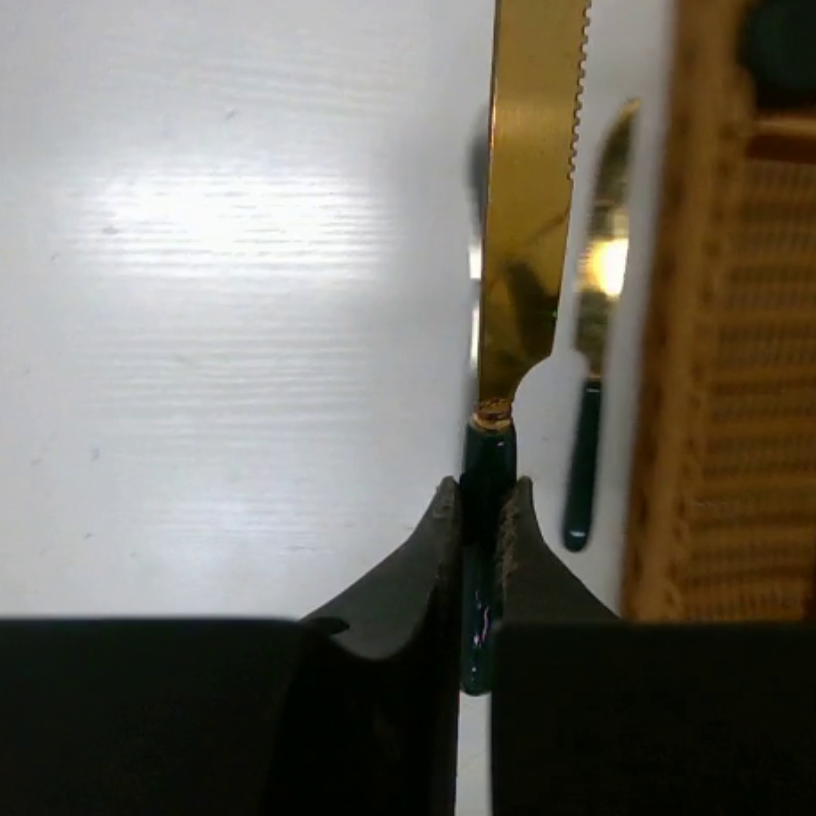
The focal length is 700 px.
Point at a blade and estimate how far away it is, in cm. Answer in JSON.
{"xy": [540, 13], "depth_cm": 9.8}
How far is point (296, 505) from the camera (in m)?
0.306
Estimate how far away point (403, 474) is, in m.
0.310
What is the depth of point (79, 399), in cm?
28.1
